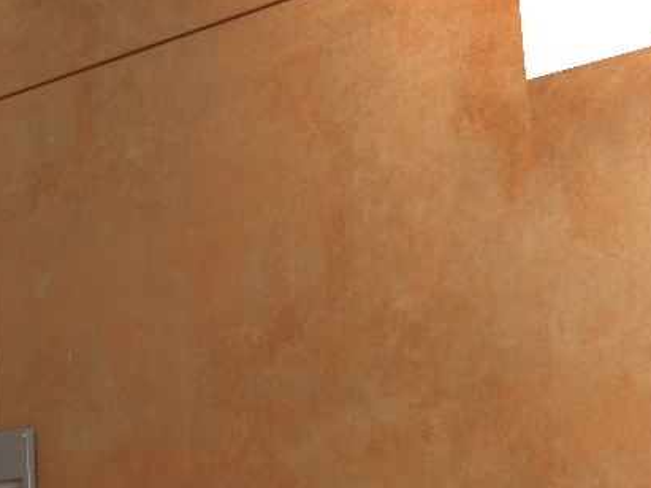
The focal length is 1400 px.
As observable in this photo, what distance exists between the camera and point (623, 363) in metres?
1.99

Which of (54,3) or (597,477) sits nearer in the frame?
(597,477)

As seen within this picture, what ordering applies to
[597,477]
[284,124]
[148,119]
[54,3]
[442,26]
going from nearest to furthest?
1. [597,477]
2. [442,26]
3. [284,124]
4. [148,119]
5. [54,3]

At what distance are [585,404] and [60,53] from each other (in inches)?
51.7

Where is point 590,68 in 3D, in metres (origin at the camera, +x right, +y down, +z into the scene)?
(0.39, -0.26, 2.09)

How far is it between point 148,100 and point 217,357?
1.69ft

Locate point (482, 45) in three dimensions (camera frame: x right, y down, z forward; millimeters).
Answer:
(244, -308, 2205)

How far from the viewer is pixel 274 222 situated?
7.85 ft

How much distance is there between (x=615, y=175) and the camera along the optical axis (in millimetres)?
2041

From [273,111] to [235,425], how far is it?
1.78ft

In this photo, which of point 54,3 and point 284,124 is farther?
point 54,3

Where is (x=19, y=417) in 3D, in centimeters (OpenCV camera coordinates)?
(-59, 33, 269)

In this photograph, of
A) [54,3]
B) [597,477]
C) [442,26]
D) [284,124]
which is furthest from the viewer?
[54,3]

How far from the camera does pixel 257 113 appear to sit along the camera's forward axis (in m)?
2.45

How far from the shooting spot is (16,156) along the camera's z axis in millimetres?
2799

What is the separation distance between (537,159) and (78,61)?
3.38ft

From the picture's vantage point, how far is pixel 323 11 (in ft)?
7.87

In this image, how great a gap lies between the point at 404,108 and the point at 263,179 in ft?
0.97

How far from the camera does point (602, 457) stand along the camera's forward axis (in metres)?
1.99

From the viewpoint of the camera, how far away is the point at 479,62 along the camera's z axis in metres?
2.20

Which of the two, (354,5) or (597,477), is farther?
(354,5)

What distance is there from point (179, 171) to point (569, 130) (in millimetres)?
766

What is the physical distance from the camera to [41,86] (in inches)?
110
